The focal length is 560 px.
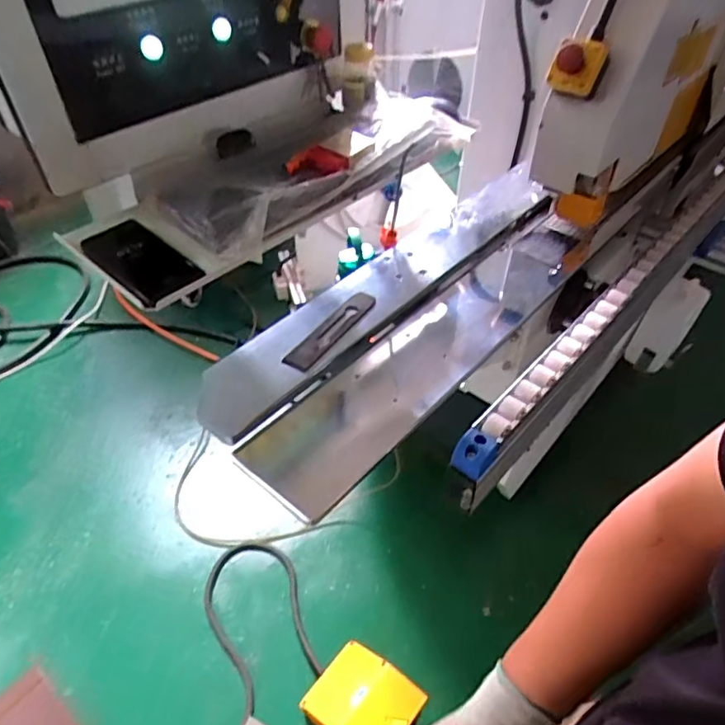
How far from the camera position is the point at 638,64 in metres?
0.91

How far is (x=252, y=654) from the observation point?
1.36 m

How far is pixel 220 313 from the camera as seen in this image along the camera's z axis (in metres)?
2.16

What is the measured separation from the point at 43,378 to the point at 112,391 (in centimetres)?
26.2

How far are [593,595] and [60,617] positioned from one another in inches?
54.58

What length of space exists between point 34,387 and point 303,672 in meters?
1.38

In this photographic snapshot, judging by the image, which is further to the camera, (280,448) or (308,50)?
(280,448)

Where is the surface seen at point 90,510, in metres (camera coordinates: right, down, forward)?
(-0.814, 0.444, 1.658)

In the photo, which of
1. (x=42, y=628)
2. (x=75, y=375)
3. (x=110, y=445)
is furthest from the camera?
(x=75, y=375)

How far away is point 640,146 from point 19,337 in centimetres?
216.0

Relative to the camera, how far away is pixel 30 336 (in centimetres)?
213.7

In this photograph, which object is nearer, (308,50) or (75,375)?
(308,50)

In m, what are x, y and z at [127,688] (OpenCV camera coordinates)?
(-0.575, 0.797, 1.354)

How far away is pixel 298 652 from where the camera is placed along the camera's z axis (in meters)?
1.39

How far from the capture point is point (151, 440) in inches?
72.87

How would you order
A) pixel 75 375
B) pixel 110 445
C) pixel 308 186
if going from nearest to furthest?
pixel 308 186
pixel 110 445
pixel 75 375

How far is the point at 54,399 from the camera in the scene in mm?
1959

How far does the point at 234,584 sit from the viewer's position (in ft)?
4.74

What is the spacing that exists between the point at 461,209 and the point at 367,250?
278mm

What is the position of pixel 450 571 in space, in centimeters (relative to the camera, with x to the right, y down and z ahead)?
(23.3, 55.1, 146.7)

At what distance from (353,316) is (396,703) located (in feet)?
2.90

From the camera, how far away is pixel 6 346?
2.11m

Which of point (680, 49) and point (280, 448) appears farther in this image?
point (280, 448)
